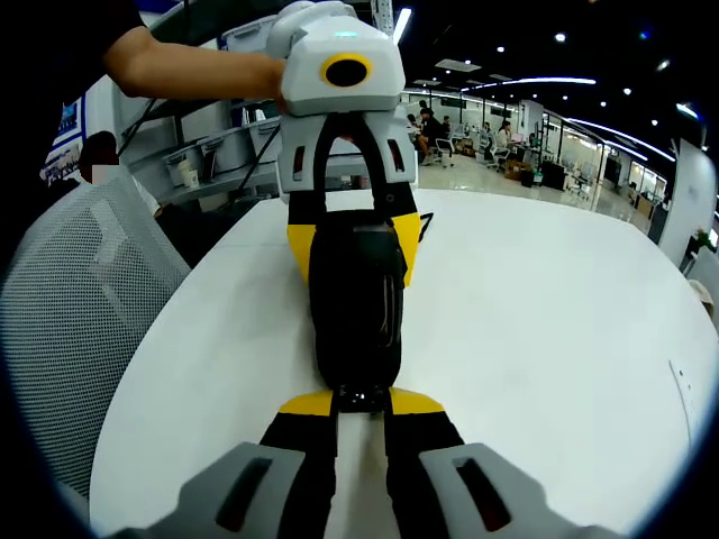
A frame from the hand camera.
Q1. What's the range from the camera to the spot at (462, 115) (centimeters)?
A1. 452.3 centimeters.

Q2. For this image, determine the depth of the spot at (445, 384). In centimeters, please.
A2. 13.0 centimeters.

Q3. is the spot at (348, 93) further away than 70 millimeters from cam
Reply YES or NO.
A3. YES.

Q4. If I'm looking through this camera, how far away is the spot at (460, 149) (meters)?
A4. 4.816 meters.

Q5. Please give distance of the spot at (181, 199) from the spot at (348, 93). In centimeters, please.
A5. 122.3 centimeters.

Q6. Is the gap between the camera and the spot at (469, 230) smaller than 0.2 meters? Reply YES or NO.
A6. NO.

